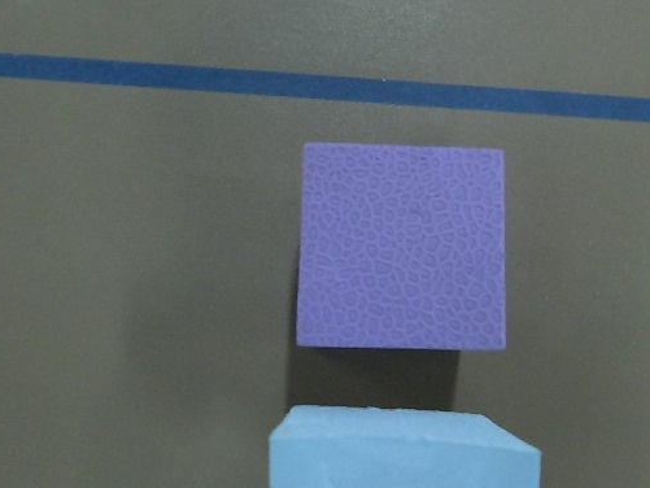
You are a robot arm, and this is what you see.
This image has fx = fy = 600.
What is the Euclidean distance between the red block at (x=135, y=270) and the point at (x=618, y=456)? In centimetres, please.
not found
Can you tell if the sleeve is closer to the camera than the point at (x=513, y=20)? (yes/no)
no sleeve visible
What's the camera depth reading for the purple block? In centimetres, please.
17.6 cm
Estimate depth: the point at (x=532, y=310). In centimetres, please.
23.3 cm
